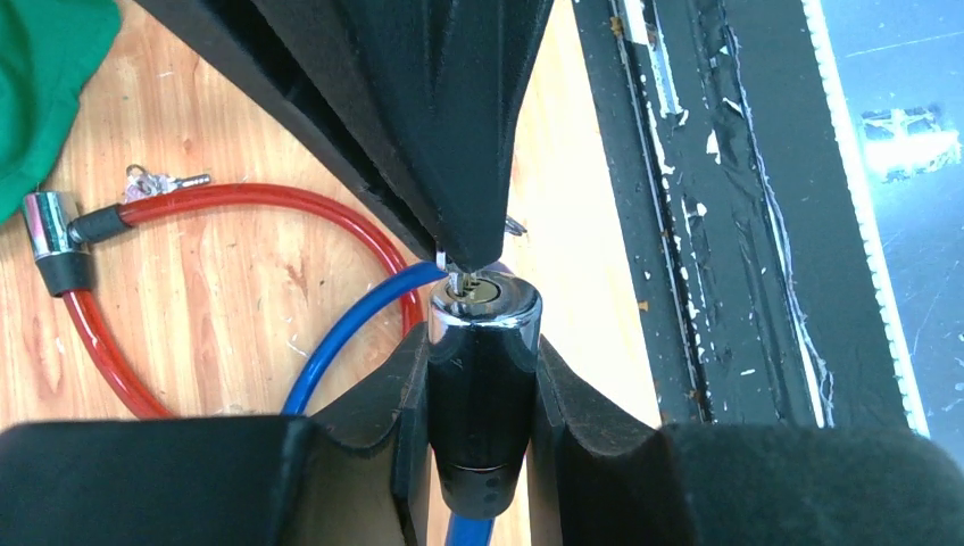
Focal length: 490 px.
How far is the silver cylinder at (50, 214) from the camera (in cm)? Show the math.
Actual size ≈ 3.8 cm
Endpoints: (47, 191), (57, 254)
Size in the image = sqrt((57 - 47)^2 + (254 - 191)^2) = 64 px
Distance from the camera = focal length * actual size / size in the image = 490 * 3.8 / 64 = 29.1 cm
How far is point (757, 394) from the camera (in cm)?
29.9
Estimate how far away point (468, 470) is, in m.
0.112
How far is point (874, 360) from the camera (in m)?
0.298
